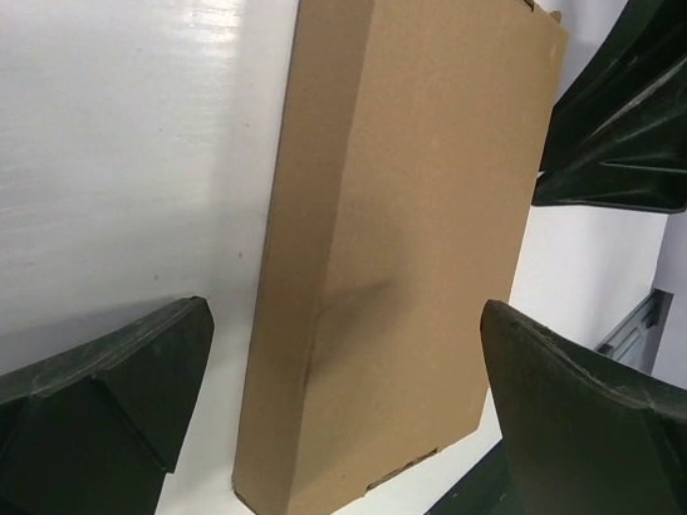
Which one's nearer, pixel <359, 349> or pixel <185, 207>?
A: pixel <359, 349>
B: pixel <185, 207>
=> B
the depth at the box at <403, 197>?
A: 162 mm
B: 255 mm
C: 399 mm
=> A
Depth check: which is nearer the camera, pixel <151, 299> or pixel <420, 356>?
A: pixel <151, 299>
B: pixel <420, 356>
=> A
